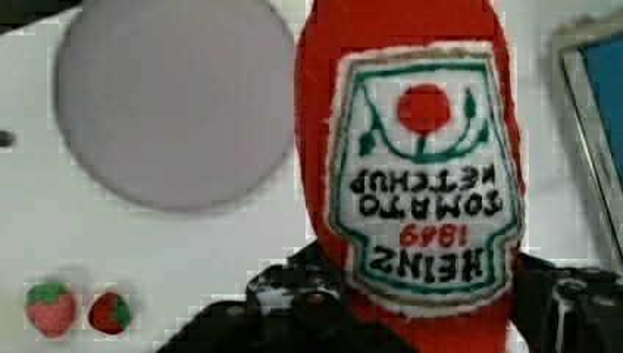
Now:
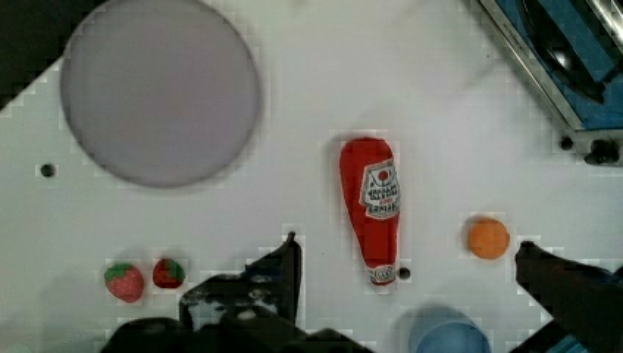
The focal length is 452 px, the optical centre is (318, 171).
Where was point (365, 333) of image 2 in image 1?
hidden
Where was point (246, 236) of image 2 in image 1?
[191, 143]
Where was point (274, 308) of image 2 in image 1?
on the gripper
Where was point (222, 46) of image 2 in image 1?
out of view
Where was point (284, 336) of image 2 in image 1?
on the gripper
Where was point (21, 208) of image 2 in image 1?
out of view
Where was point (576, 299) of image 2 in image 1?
on the gripper
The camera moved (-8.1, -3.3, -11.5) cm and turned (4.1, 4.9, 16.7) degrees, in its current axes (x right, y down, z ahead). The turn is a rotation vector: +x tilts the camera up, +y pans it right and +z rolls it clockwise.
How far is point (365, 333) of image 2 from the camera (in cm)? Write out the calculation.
Match in image 1: hidden, so can't triangulate
Estimated depth: about 58.1 cm
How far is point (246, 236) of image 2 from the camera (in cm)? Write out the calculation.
Match in image 1: (191, 143)
Lens distortion: small
Without the rotation = (191, 143) rotated by (-4.1, -4.9, -16.7) degrees = (150, 219)
Shift in x = 150 - 246 = -96 px
Pixels from centre = 150 - 318 = -168 px
Depth = (focal length * move right - pixels from centre * move ahead) / shift = (452 * (-8.1) - (-168) * (-11.5)) / (-96) = (-3661.2 - 1932) / (-96) = -5593.2 / (-96) = 58.3 cm
